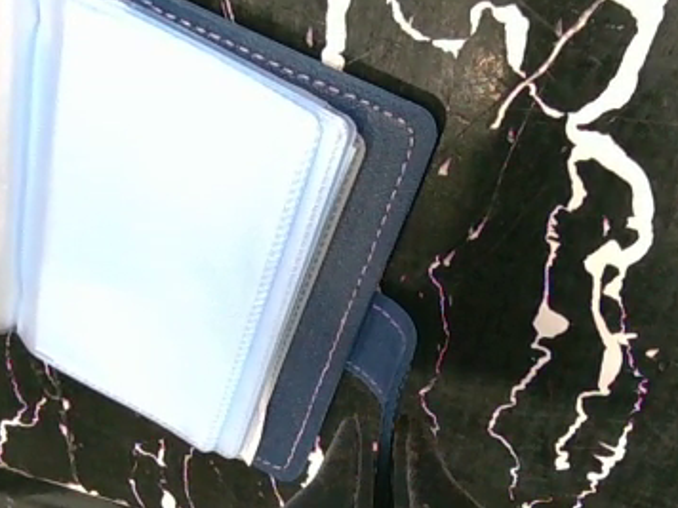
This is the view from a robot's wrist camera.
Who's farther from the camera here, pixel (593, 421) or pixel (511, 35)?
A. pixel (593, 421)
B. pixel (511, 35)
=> A. pixel (593, 421)
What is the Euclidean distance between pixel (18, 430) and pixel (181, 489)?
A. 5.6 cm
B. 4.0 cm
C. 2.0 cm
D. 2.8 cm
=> A. 5.6 cm
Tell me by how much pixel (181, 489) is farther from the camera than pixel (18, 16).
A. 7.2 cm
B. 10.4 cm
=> A. 7.2 cm
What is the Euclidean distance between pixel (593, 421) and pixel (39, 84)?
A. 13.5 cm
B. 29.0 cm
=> A. 13.5 cm
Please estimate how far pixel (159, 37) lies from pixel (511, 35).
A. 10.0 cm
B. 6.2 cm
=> B. 6.2 cm
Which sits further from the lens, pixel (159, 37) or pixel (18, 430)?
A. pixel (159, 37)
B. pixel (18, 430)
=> B. pixel (18, 430)
